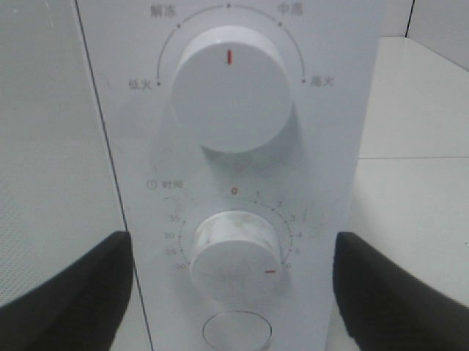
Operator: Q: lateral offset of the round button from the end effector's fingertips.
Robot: right 0.002 m
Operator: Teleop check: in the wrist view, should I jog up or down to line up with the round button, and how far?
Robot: down 0.086 m
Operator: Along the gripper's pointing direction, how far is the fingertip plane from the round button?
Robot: 0.052 m
